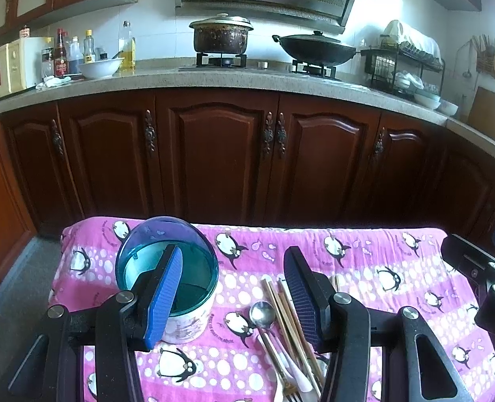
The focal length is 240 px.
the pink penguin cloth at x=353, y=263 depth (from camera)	16.2 in
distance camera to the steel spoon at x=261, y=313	13.4 in
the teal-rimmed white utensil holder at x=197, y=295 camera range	10.0 in
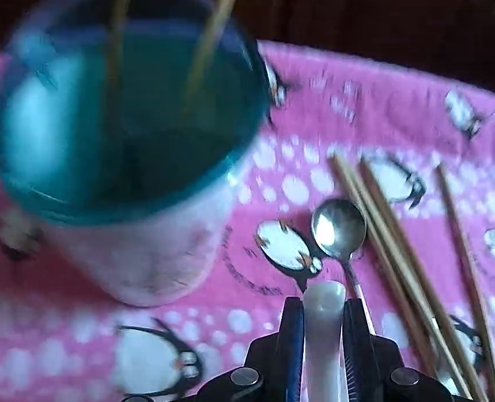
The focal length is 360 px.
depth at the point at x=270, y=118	10.8 in
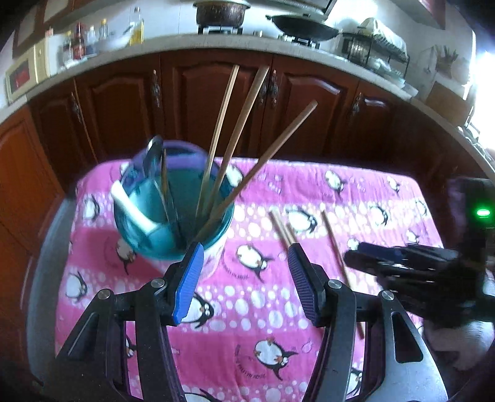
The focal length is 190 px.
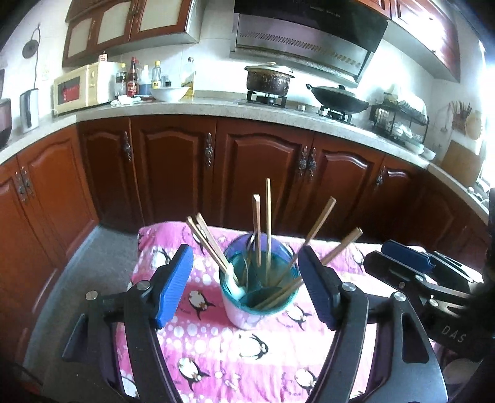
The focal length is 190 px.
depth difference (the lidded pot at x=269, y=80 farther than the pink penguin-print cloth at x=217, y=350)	19.5 in
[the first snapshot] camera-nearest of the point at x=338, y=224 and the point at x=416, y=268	The point at x=416, y=268
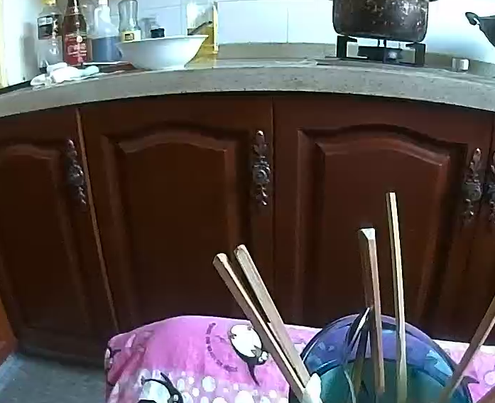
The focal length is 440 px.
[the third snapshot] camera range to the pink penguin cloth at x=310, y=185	13.1 in
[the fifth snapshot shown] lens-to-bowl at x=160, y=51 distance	32.7 in
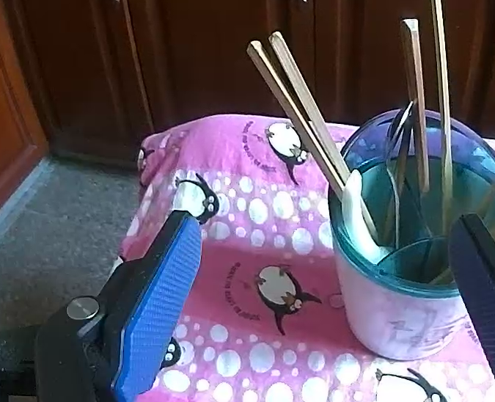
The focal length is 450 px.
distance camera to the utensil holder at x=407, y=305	9.0 in
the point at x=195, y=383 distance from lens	12.0 in
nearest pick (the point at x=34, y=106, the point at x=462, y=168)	The point at x=462, y=168
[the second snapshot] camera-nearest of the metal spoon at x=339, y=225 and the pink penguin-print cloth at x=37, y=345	The pink penguin-print cloth
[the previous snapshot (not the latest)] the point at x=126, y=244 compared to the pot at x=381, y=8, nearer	The pot at x=381, y=8
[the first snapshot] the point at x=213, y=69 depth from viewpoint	27.4 in
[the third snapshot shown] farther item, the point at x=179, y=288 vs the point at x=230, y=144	The point at x=230, y=144
